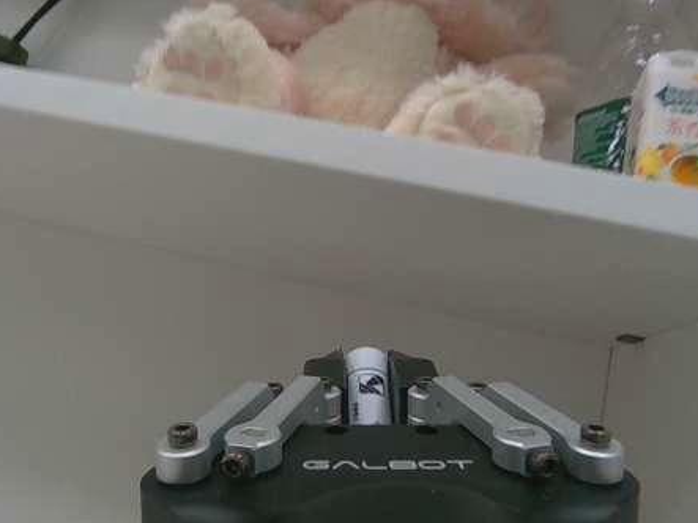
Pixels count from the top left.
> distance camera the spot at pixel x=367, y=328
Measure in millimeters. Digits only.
420
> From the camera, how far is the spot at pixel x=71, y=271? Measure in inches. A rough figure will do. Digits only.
17
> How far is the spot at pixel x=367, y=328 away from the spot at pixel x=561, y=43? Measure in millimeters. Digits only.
252
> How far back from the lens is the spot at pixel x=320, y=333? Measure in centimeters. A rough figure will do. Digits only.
42
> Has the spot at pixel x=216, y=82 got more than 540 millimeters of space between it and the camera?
no
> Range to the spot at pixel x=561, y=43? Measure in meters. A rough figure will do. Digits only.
0.45
